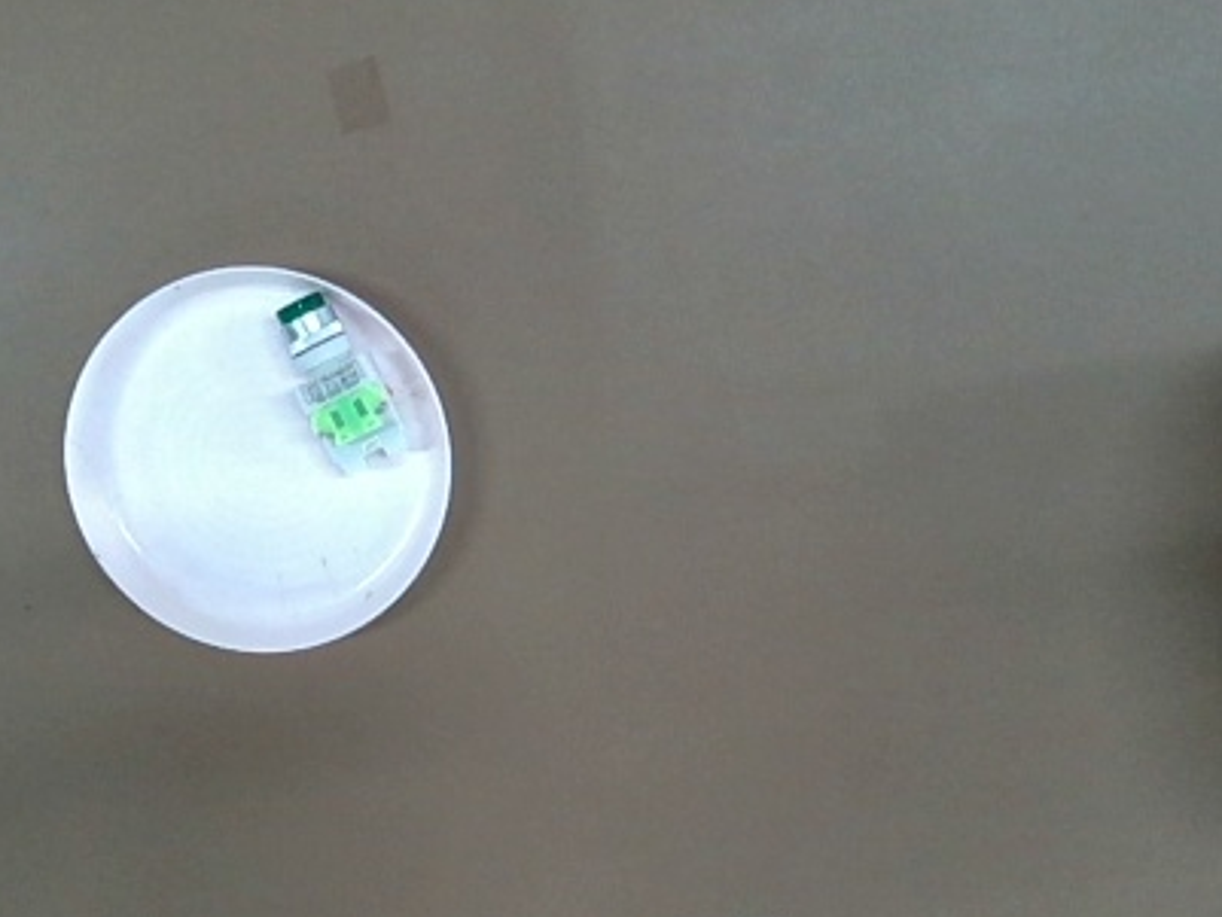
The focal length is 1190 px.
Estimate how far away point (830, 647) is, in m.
0.578
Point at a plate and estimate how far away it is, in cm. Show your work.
Pixel: (220, 516)
Edge pixels: (65, 458), (449, 458)
Size in pixels = 449 - 65 = 384 px
Real size ~ 18.4 cm
Distance from the camera = focal length * real size / size in pixels = 1190 * 18.4 / 384 = 57.0 cm
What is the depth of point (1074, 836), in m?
0.590
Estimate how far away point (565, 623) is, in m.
0.583
